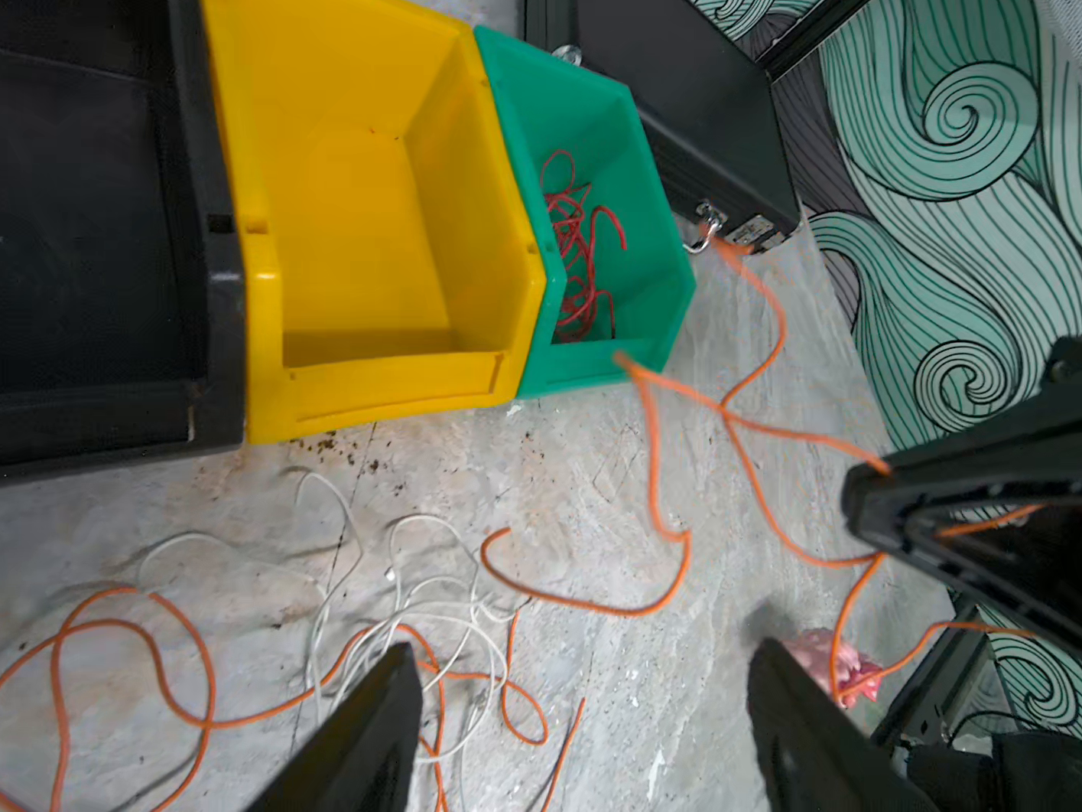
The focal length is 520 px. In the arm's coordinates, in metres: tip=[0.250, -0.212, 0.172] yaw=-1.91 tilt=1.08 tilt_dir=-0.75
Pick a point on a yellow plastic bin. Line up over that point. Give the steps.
Yellow plastic bin: pixel (393, 268)
Spot straight below the gripper: (336, 656)
Gap right in the picture: about -0.009 m, ignoring height (the point only appears right of the landing spot because of the viewpoint)
Gap up in the picture: about 0.175 m
Picture right, in the arm's axes = (cos(yaw), sin(yaw)) = (cos(-1.91), sin(-1.91)) = (-0.333, -0.943)
Picture up, in the arm's axes = (-sin(yaw), cos(yaw)) = (0.943, -0.333)
Move = gap right * picture right + gap up * picture up = -0.009 * (-0.333, -0.943) + 0.175 * (0.943, -0.333) = (0.168, -0.050) m
Target = tip + move = (0.250, -0.212) + (0.168, -0.050) = (0.418, -0.262) m
Length of the move = sqrt(0.168^2 + (-0.050)^2) = 0.175 m
Lined up to begin with (within 0.02 m)? 0.175 >= 0.02, so no
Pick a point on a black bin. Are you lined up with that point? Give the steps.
Black bin: pixel (52, 268)
Spot straight below the gripper: (336, 656)
Gap right in the picture: about -0.128 m
Gap up in the picture: about 0.121 m
Picture right, in the arm's axes = (cos(yaw), sin(yaw)) = (cos(-1.91), sin(-1.91)) = (-0.333, -0.943)
Picture up, in the arm's axes = (-sin(yaw), cos(yaw)) = (0.943, -0.333)
Move = gap right * picture right + gap up * picture up = -0.128 * (-0.333, -0.943) + 0.121 * (0.943, -0.333) = (0.157, 0.080) m
Target = tip + move = (0.250, -0.212) + (0.157, 0.080) = (0.407, -0.132) m
Length of the move = sqrt(0.157^2 + 0.080^2) = 0.176 m
Lined up (within 0.02 m)? 0.176 >= 0.02, so no
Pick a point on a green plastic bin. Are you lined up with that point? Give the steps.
Green plastic bin: pixel (561, 109)
Spot straight below the gripper: (336, 656)
Gap right in the picture: about 0.062 m
Gap up in the picture: about 0.292 m
Picture right, in the arm's axes = (cos(yaw), sin(yaw)) = (cos(-1.91), sin(-1.91)) = (-0.333, -0.943)
Picture up, in the arm's axes = (-sin(yaw), cos(yaw)) = (0.943, -0.333)
Move = gap right * picture right + gap up * picture up = 0.062 * (-0.333, -0.943) + 0.292 * (0.943, -0.333) = (0.255, -0.156) m
Target = tip + move = (0.250, -0.212) + (0.255, -0.156) = (0.505, -0.368) m
Length of the move = sqrt(0.255^2 + (-0.156)^2) = 0.299 m
Lined up (within 0.02 m)? 0.299 >= 0.02, so no
